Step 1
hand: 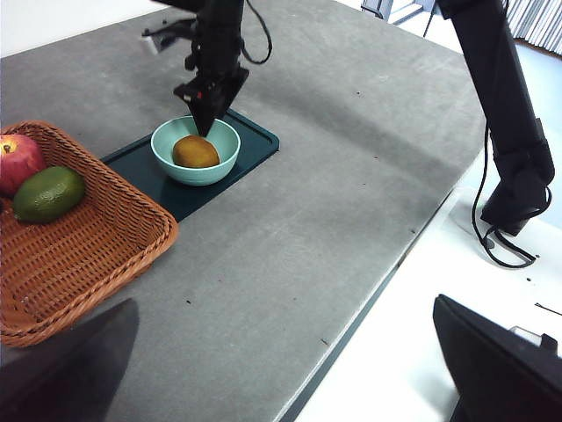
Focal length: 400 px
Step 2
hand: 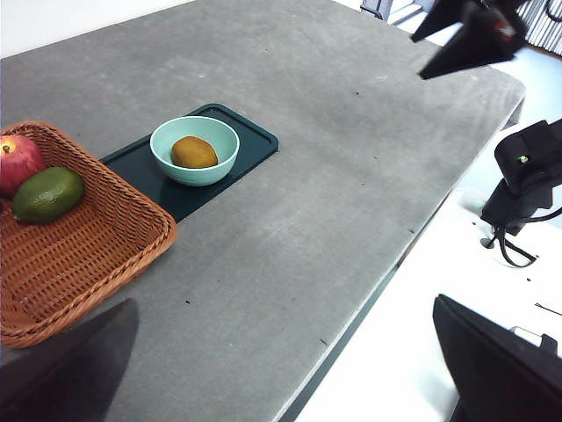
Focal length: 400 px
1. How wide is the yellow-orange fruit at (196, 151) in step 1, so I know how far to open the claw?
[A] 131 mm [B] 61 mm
[B] 61 mm
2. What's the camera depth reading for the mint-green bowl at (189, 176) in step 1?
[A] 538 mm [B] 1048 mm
[A] 538 mm
